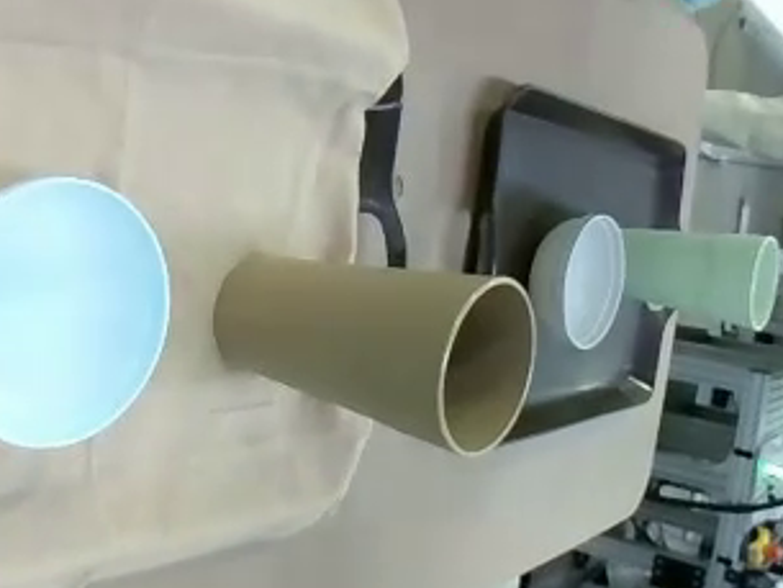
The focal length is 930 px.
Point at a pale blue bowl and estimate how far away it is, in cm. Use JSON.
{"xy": [47, 301], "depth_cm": 39.4}
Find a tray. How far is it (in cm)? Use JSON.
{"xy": [560, 160], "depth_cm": 78.8}
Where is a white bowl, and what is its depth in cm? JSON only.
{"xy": [578, 276], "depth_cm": 78.5}
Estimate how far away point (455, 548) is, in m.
0.777
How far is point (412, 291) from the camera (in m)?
0.429
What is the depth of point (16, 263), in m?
0.380
